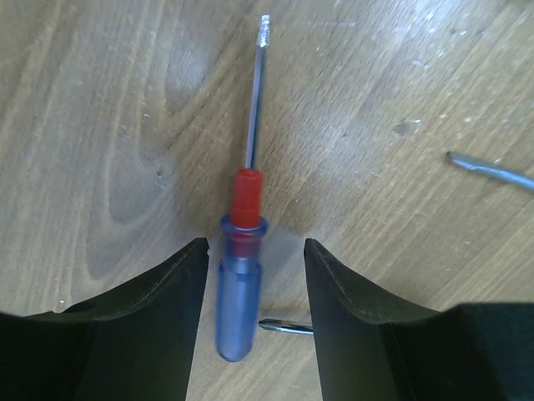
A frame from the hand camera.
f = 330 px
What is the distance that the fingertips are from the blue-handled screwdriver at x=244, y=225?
1.1 centimeters
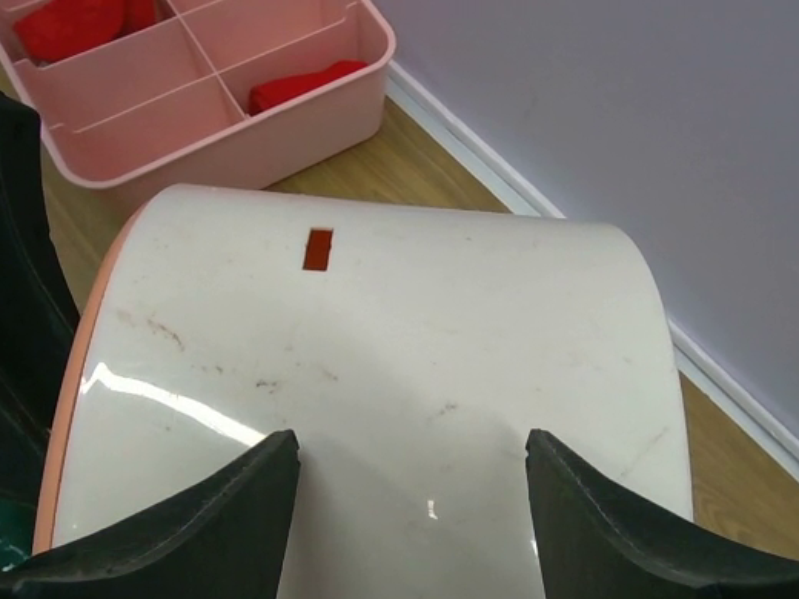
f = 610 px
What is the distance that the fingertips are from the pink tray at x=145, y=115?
37.2 centimeters
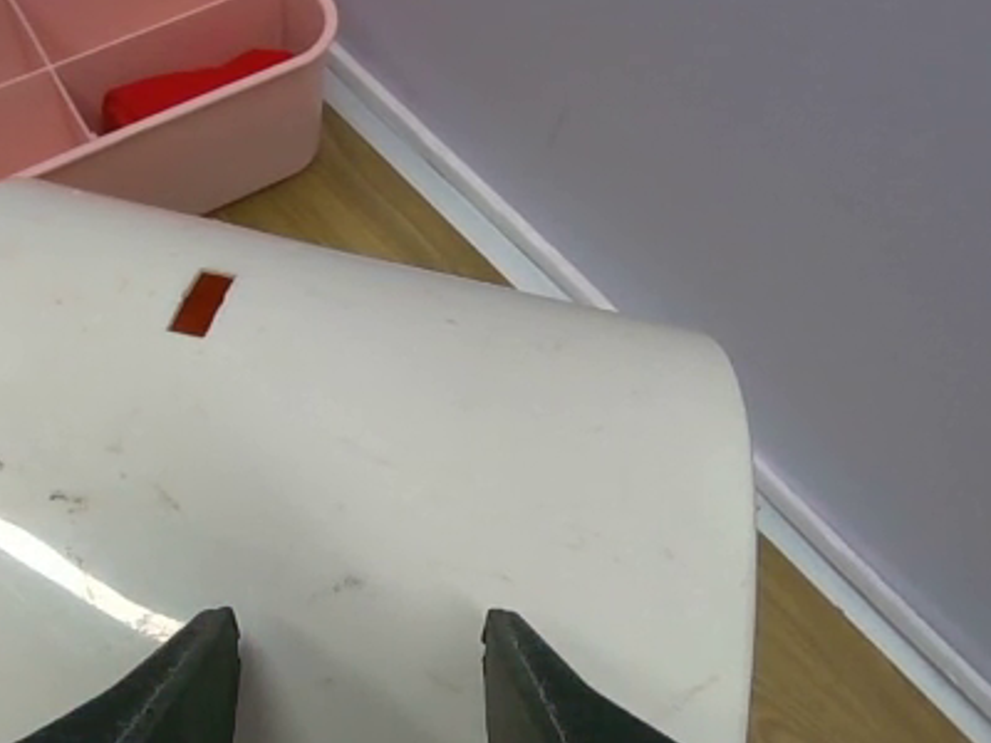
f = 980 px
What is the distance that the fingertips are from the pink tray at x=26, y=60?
40.6 centimeters
